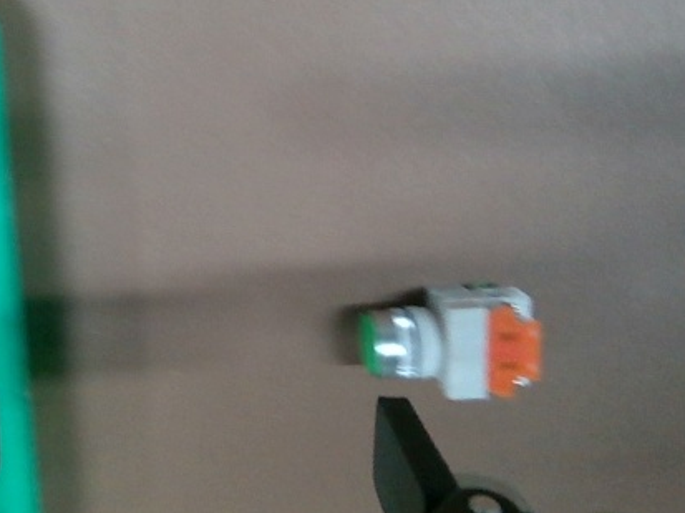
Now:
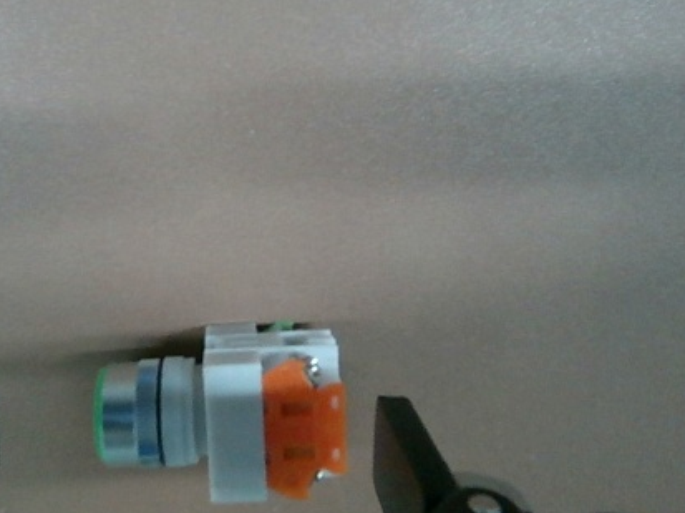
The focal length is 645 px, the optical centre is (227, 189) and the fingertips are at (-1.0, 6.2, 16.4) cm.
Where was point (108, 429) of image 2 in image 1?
[377, 353]
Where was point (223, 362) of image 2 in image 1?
[457, 307]
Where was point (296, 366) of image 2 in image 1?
[507, 309]
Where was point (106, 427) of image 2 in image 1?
[376, 352]
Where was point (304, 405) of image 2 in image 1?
[513, 334]
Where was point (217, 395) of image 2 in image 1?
[456, 328]
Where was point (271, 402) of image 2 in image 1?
[493, 332]
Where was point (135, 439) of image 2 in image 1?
[396, 359]
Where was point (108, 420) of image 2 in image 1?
[377, 348]
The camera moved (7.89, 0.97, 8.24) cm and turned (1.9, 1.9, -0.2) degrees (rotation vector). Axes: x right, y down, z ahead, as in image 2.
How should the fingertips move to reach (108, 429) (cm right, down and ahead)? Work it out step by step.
Same point in image 1: (377, 353)
Lens distortion: small
Corrected for the turn = (377, 353) rotated by (-1.9, -1.9, 0.2) degrees = (355, 375)
Shift in x = 355 - 108 = 247 px
Pixels from centre = 355 - 227 = 128 px
Depth = (focal length * move right - pixels from centre * move ahead) / shift = (645 * 7.89 - 128 * 8.24) / 247 = (5089.05 - 1054.72) / 247 = 4034.33 / 247 = 16.3 cm
Right of the camera = (x - centre x) * depth / focal length = (108 - 227) * 16.3 / 645 = -3.0 cm
Down from the camera = (y - centre y) * depth / focal length = (429 - 189) * 16.3 / 645 = 6.1 cm
From the fingertips = (right, down, depth) - fingertips = (-3.0, 6.1, 16.3) - (-1.0, 6.2, 16.4) = (-2.0, -0.1, -0.1) cm
Between the fingers? maybe
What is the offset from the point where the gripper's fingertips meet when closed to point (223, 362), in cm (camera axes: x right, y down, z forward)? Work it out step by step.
Same point in image 1: (457, 307)
Lens distortion: small
Corrected for the turn = (457, 307) rotated by (-1.9, -1.9, 0.2) degrees = (434, 329)
Shift in x = 434 - 223 = 211 px
Pixels from centre = 434 - 227 = 207 px
Depth = (focal length * move right - pixels from centre * move ahead) / shift = (645 * 7.89 - 207 * 8.24) / 211 = (5089.05 - 1705.68) / 211 = 3383.37 / 211 = 16.0 cm
Right of the camera = (x - centre x) * depth / focal length = (223 - 227) * 16.0 / 645 = -0.1 cm
Down from the camera = (y - centre y) * depth / focal length = (362 - 189) * 16.0 / 645 = 4.3 cm
From the fingertips = (right, down, depth) - fingertips = (-0.1, 4.3, 16.0) - (-1.0, 6.2, 16.4) = (0.9, -1.9, -0.4) cm
Between the fingers? no
